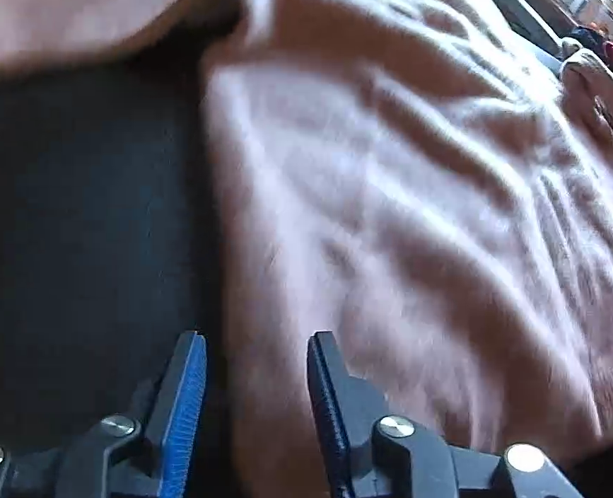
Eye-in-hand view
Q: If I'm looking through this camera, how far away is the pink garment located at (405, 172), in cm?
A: 22.2cm.
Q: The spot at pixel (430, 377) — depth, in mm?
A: 159mm.
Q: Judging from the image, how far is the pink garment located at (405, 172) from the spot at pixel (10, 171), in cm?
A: 18.9cm.
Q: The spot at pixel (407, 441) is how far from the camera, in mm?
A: 75mm.
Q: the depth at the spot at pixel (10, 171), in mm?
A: 151mm.
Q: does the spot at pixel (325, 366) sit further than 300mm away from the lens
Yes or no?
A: No.
